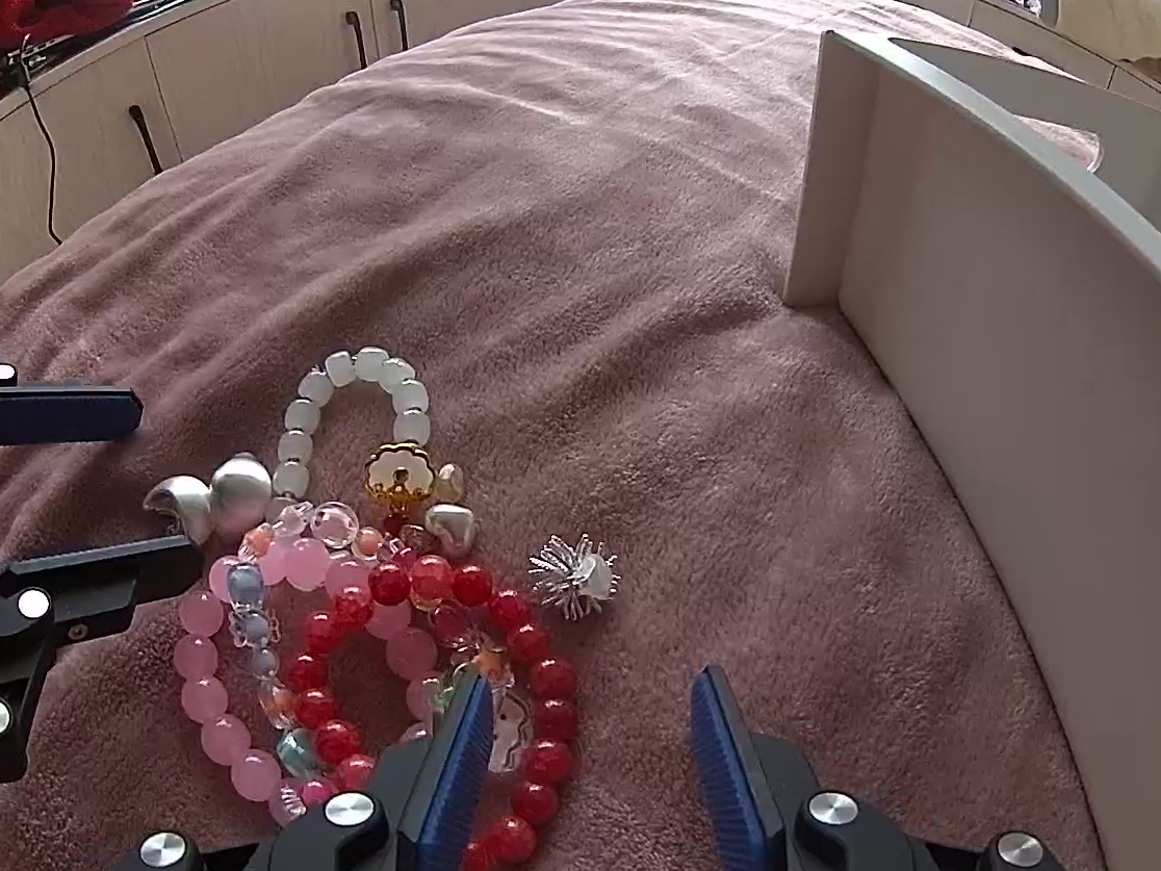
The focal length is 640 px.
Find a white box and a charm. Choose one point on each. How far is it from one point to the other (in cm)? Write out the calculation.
White box: at (1063, 374), depth ≈ 10.1 cm
Charm: at (576, 573), depth ≈ 14.2 cm
Difference in the image plane ≈ 10.6 cm
Depth difference = 14.2 − 10.1 = 4.1 cm
Total distance = √(difference in the image plane² + depth difference²) = √(10.6² + 4.1²) = 11.4 cm
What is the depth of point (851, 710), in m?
0.13
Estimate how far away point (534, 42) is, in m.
0.33
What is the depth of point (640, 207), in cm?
21.7
